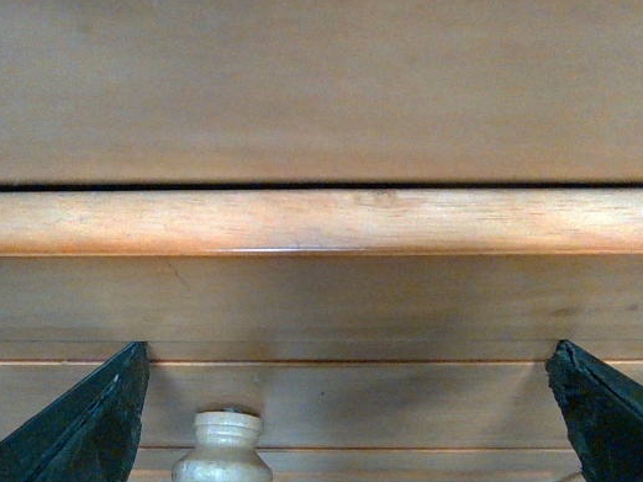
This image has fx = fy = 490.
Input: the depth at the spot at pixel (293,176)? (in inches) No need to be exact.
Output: 3 in or so.
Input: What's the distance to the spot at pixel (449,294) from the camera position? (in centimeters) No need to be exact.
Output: 8 cm, roughly.
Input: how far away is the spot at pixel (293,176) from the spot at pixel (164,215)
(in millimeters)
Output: Around 20 mm, point to point.
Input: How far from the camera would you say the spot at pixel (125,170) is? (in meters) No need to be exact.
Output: It's 0.07 m away.
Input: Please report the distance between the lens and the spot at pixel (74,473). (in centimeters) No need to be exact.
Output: Somewhere near 7 cm.
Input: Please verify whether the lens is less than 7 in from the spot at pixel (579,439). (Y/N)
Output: Y
